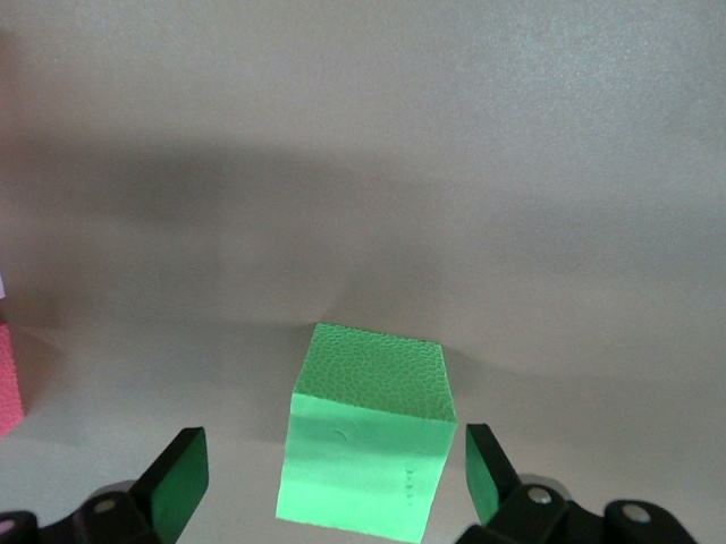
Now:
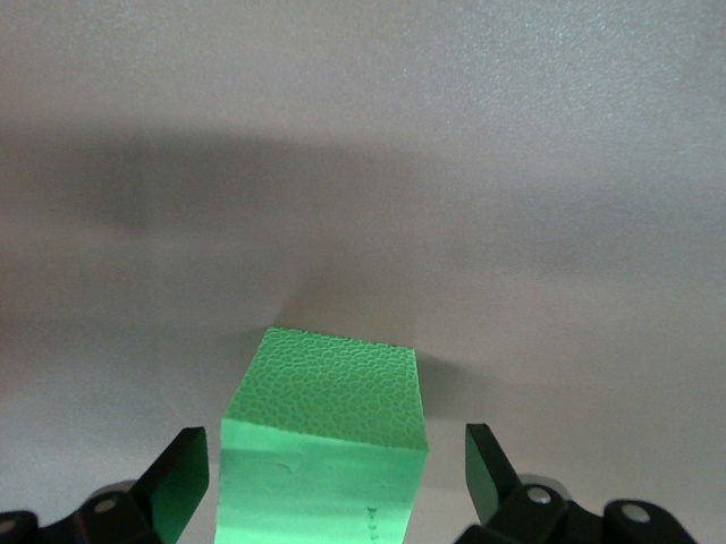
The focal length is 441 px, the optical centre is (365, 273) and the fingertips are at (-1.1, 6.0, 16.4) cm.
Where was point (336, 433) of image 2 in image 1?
[383, 407]
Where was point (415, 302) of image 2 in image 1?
[442, 304]
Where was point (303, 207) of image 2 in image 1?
[351, 221]
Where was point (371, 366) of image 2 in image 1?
[406, 357]
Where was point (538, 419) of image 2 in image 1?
[544, 407]
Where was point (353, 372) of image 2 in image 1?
[391, 361]
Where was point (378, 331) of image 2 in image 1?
[409, 328]
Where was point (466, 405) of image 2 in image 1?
[484, 392]
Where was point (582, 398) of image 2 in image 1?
[583, 390]
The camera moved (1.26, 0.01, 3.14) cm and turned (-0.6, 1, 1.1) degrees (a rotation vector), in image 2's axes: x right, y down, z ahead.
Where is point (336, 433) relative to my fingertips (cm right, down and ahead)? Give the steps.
Same point in image 1: (383, 407)
Lens distortion: small
Without the rotation = (383, 407) rotated by (0.6, -1, -1.1) degrees = (378, 402)
Shift in x = 378 − 336 = 42 px
Pixels from centre = 378 − 365 = 13 px
Depth = (focal length × move right − pixels from centre × move ahead) / shift = (441 × 1.26 − 13 × 3.14) / 42 = (555.66 − 40.82) / 42 = 514.84 / 42 = 12.3 cm
Right of the camera = (x − centre x) × depth / focal length = (336 − 365) × 12.3 / 441 = -0.8 cm
Down from the camera = (y − centre y) × depth / focal length = (433 − 273) × 12.3 / 441 = 4.5 cm
Offset = (right, down, depth) − fingertips = (-0.8, 4.5, 12.3) − (-1.1, 6.0, 16.4) = (0.3, -1.5, -4.1) cm
Would closing now pinch that exact spot? no
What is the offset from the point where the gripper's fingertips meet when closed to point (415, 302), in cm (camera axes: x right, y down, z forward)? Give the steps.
Same point in image 1: (442, 304)
Lens distortion: small
Without the rotation = (442, 304) rotated by (0.6, -1, -1.1) degrees = (435, 298)
Shift in x = 435 − 415 = 20 px
Pixels from centre = 435 − 365 = 70 px
Depth = (focal length × move right − pixels from centre × move ahead) / shift = (441 × 1.26 − 70 × 3.14) / 20 = (555.66 − 219.8) / 20 = 335.86 / 20 = 16.8 cm
Right of the camera = (x − centre x) × depth / focal length = (415 − 365) × 16.8 / 441 = 1.9 cm
Down from the camera = (y − centre y) × depth / focal length = (302 − 273) × 16.8 / 441 = 1.1 cm
Offset = (right, down, depth) − fingertips = (1.9, 1.1, 16.8) − (-1.1, 6.0, 16.4) = (3.0, -4.9, 0.4) cm
Would closing now pinch that exact spot? no
